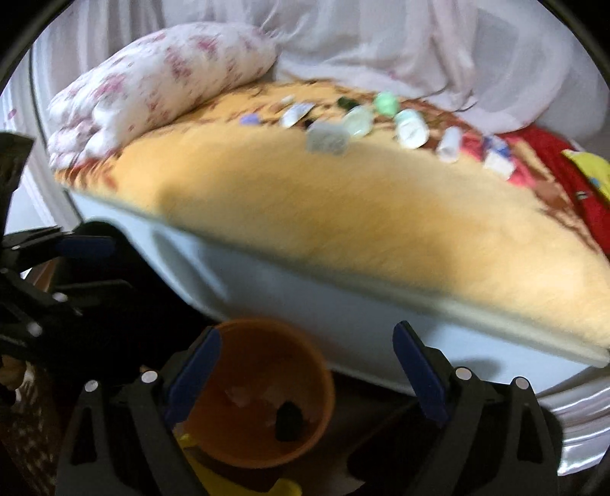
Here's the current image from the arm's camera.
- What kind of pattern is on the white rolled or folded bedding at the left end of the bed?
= A pink floral pattern
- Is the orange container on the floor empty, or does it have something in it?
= It has something in it
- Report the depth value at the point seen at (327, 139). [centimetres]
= 18
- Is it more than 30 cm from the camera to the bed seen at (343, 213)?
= No.
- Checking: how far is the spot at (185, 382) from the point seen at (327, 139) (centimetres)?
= 20
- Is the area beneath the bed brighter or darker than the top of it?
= Darker
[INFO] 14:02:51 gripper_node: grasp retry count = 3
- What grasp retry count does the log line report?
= The log line reports a grasp retry count of 3.
